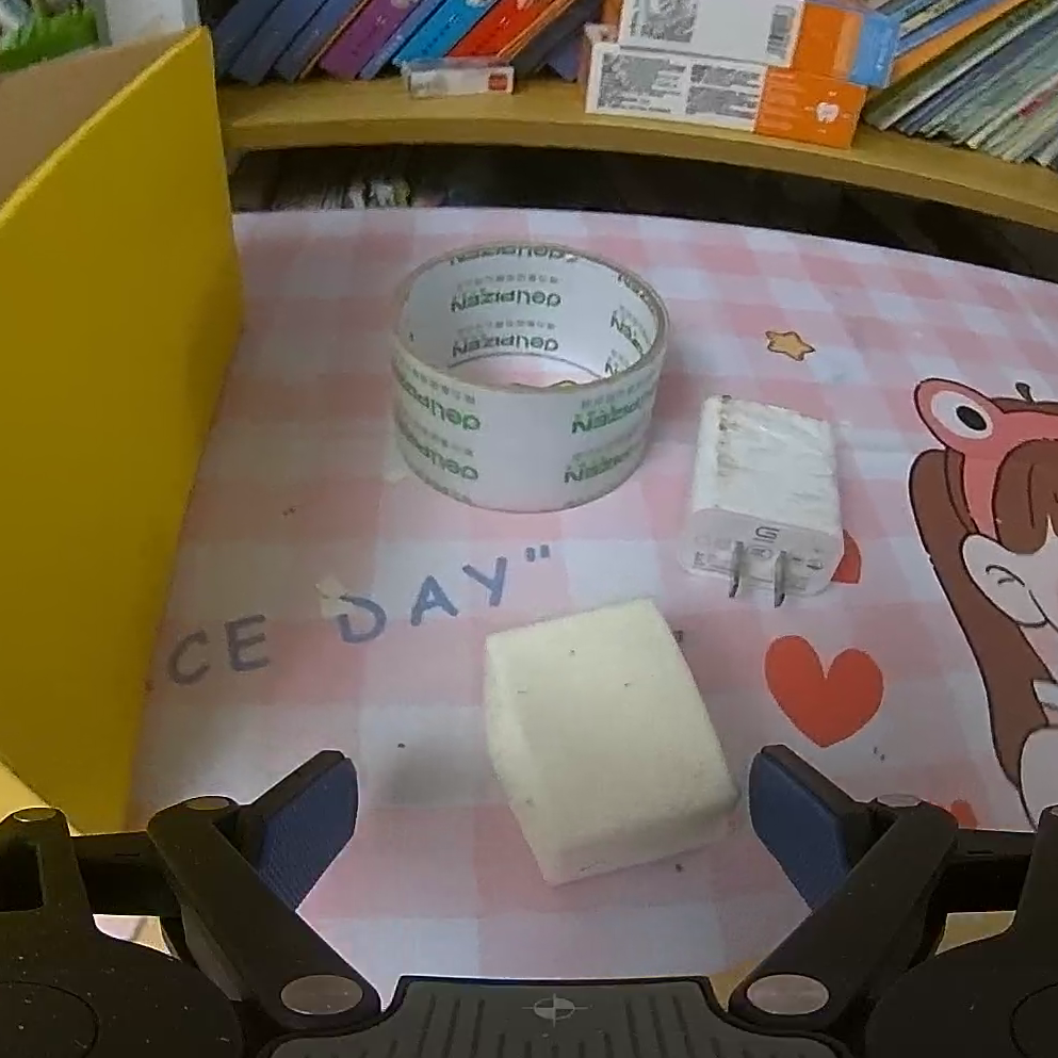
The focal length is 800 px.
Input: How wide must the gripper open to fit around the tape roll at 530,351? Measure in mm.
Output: 72 millimeters
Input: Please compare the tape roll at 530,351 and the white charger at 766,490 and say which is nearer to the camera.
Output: the white charger
